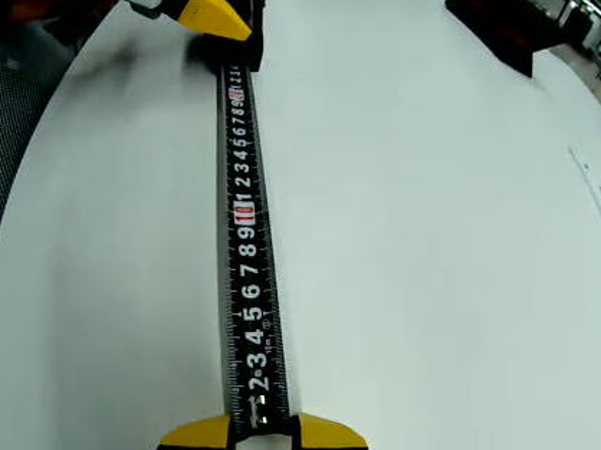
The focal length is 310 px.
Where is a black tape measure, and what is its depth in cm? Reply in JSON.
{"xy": [258, 394], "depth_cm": 11.0}
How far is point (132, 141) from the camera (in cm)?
17.6
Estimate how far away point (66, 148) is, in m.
0.177
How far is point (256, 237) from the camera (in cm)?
13.9
